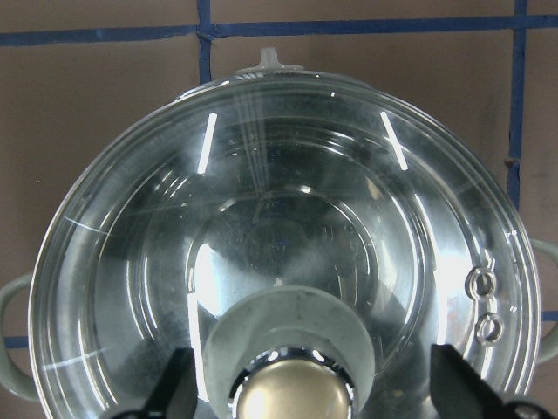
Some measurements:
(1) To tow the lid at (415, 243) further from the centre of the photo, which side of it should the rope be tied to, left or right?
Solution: right
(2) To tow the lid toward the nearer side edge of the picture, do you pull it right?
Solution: yes
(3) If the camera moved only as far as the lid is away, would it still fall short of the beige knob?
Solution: no
